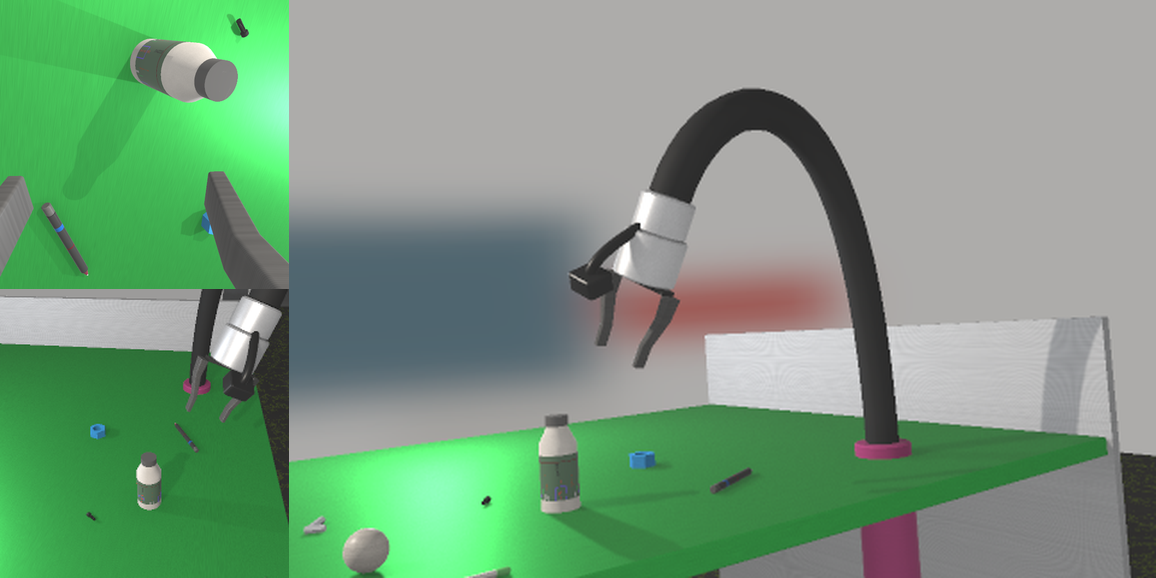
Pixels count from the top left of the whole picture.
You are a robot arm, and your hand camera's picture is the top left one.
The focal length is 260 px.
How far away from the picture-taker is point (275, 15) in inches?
13.26

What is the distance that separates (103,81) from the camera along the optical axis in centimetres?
27.6

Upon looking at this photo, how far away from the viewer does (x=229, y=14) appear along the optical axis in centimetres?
30.9

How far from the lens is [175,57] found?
0.207 meters

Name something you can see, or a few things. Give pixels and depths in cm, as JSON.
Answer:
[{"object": "pen", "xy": [64, 237], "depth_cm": 31.8}, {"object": "bottle", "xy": [183, 70], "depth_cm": 20.2}, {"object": "bolt", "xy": [242, 28], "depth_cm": 31.5}]

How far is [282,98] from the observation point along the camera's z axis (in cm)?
40.1

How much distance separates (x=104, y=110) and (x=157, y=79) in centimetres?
8.2

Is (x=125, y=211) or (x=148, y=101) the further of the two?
(x=125, y=211)

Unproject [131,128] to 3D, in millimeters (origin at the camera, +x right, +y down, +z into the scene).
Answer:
(-15, -19, 312)

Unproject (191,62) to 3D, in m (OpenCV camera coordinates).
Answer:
(0.036, -0.062, 0.199)

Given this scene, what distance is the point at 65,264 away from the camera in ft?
1.142

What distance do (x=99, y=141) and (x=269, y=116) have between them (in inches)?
10.56

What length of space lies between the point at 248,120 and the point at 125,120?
0.195m

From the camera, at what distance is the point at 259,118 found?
39.7 centimetres

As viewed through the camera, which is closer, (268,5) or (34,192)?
(34,192)

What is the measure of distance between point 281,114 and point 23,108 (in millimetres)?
371

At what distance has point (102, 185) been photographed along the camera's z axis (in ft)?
1.068

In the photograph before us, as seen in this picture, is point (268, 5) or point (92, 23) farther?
point (268, 5)
